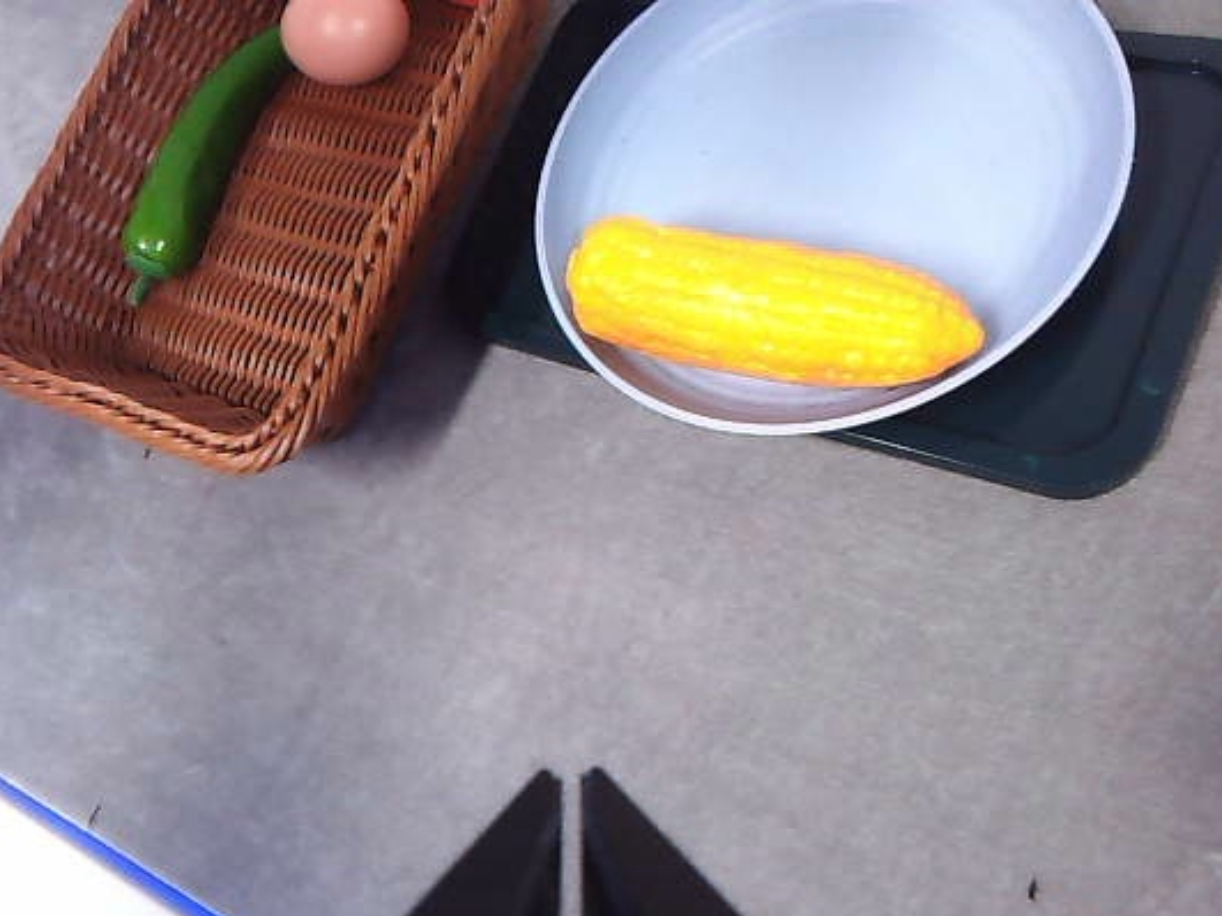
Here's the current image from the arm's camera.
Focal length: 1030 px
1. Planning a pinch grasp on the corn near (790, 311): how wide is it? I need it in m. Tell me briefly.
To grasp the corn near (790, 311), the gripper must open about 0.043 m.
